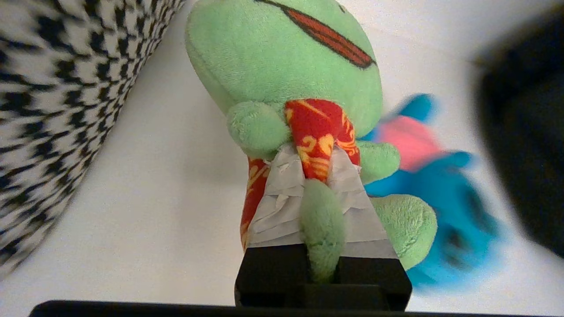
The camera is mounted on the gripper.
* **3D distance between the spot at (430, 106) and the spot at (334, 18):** 206 millimeters
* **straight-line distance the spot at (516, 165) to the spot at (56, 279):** 500 millimeters
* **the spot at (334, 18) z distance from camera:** 151 millimeters
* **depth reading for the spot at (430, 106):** 308 millimeters
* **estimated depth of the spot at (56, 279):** 168 millimeters
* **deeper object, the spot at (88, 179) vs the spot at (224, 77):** the spot at (88, 179)
